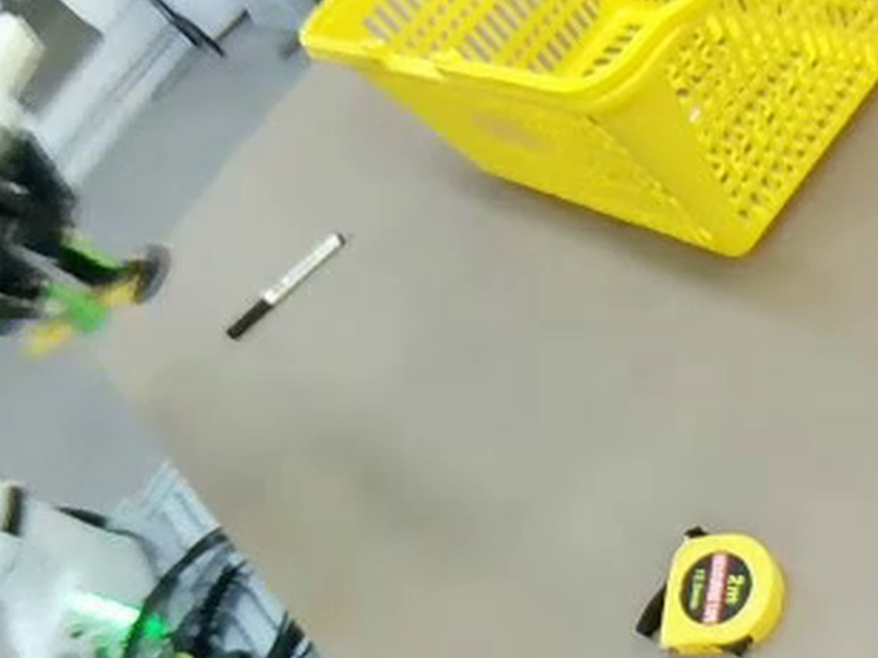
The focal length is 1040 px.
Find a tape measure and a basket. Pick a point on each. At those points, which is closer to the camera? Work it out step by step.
Tape measure: pixel (719, 605), depth ≈ 49.7 cm
Basket: pixel (537, 21), depth ≈ 76.3 cm
Comparison: 49.7 < 76.3
Answer: tape measure
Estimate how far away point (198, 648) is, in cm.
93.6
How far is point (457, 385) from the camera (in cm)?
70.4
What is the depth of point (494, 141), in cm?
67.2
